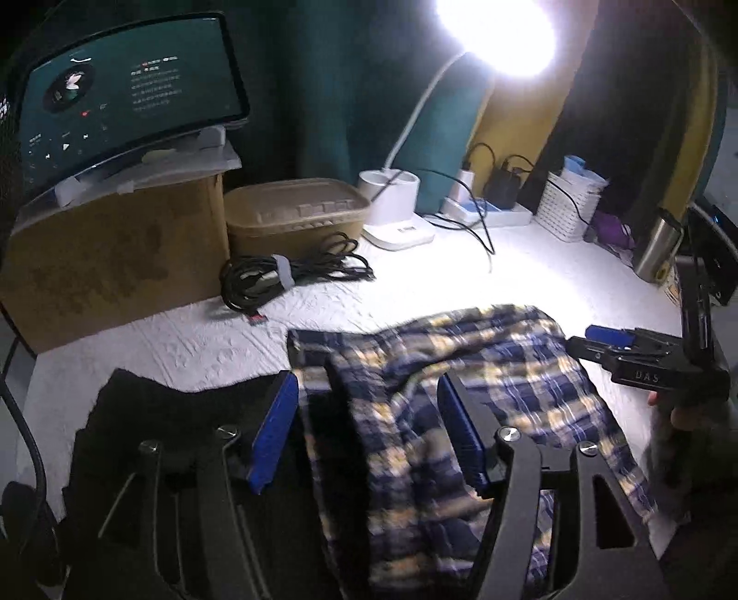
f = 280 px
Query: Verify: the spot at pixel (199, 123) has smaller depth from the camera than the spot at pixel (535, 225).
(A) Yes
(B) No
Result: A
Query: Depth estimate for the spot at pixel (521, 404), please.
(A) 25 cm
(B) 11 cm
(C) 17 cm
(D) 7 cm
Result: C
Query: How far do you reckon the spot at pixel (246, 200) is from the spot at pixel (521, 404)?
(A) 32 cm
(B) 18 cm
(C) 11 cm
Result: A
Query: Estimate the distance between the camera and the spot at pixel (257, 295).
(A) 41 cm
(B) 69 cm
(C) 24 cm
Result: C
